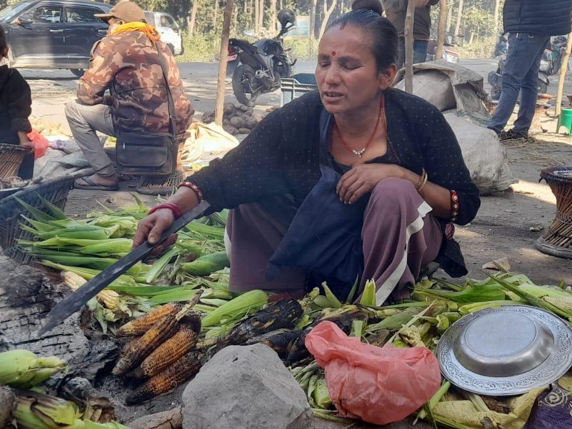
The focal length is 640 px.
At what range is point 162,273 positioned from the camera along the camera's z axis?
10.7 feet

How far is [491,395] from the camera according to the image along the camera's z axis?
2.12 meters

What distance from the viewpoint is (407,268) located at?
271 cm

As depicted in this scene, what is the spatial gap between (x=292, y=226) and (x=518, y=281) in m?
1.11

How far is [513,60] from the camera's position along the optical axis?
752 cm

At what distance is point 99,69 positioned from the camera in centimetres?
552

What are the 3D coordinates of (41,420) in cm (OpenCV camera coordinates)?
(-66, 56, 170)

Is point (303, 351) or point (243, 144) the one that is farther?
point (243, 144)

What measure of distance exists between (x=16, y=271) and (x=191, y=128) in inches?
203

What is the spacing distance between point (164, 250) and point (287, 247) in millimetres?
994

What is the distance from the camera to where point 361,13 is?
2.60 metres

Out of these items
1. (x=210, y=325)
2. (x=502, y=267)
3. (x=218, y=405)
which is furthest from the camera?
(x=502, y=267)

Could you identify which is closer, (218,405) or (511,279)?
(218,405)

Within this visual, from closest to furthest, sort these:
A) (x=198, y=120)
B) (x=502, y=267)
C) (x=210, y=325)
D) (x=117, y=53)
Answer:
(x=210, y=325) → (x=502, y=267) → (x=117, y=53) → (x=198, y=120)

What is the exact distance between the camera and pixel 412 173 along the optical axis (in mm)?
2668

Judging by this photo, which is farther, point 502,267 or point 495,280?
point 502,267

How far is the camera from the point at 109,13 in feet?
19.3

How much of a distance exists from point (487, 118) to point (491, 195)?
1009mm

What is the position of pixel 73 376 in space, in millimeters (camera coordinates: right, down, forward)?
(-675, 516, 2008)

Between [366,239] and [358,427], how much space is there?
0.81m

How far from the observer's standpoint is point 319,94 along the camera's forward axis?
2.73m

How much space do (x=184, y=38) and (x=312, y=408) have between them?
26.3 m

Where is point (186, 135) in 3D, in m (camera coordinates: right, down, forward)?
(-0.98, -0.78, 6.27)
